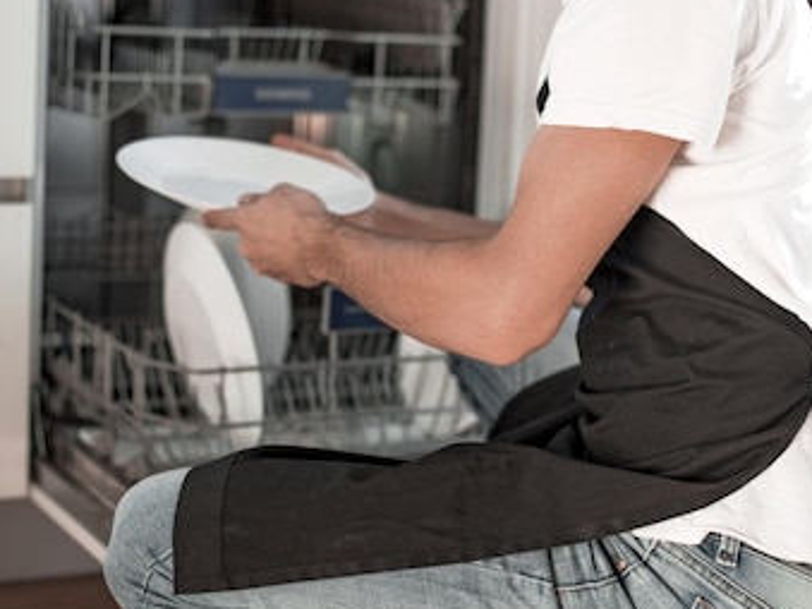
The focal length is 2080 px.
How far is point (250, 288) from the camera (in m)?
2.65
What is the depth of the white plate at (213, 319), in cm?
244.1
